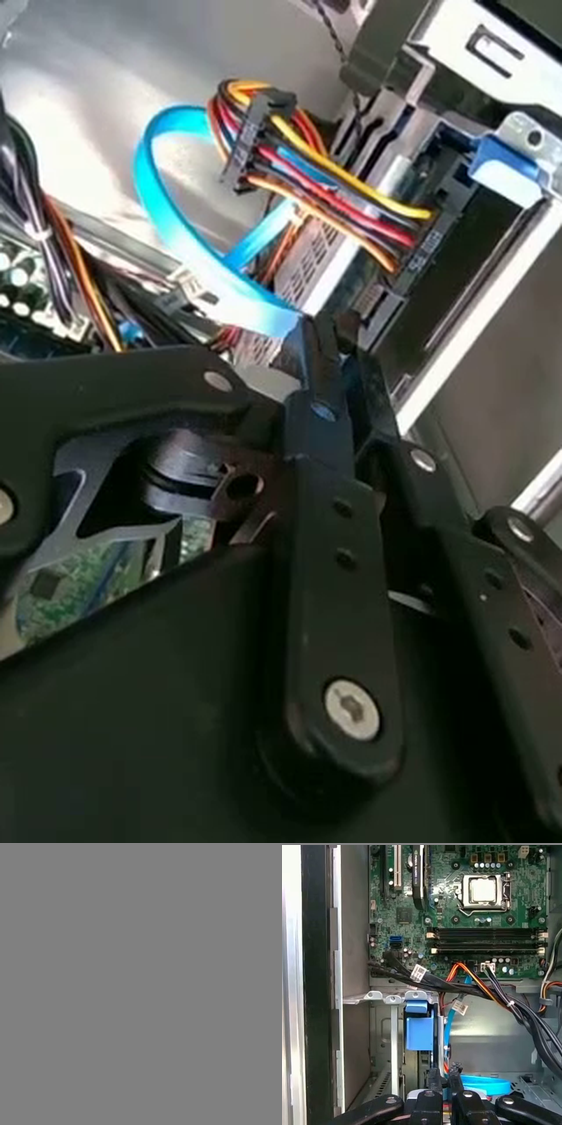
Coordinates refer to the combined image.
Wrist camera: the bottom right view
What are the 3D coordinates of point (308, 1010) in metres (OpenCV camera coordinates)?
(-0.083, 0.019, 0.171)

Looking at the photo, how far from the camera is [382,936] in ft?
1.06

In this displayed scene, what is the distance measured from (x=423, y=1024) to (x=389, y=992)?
0.523 ft

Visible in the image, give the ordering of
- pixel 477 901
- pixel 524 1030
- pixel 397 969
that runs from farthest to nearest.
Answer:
pixel 524 1030
pixel 477 901
pixel 397 969

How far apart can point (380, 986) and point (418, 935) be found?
0.09 m

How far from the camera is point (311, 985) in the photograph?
170mm

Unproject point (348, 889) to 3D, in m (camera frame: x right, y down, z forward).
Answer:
(-0.076, -0.099, 0.243)

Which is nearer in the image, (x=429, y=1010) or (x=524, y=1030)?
(x=429, y=1010)

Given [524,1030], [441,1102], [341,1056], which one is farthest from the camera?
[524,1030]

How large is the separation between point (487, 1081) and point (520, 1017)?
0.09 m

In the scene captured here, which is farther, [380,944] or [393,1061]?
[380,944]

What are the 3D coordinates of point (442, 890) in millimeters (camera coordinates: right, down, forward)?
(29, -131, 319)

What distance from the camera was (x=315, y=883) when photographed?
0.551 ft

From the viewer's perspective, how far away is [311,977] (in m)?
0.17

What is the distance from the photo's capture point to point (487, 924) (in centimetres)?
31.6

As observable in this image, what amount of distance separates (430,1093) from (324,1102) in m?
0.10

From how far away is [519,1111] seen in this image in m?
0.10

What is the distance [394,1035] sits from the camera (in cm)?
18.8

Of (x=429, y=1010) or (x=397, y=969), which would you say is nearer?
(x=429, y=1010)

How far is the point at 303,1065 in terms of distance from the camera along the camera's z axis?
1.159 feet

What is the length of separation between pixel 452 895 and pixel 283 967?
0.27 meters

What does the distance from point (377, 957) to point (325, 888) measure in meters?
0.16

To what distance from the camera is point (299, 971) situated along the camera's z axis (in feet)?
1.15
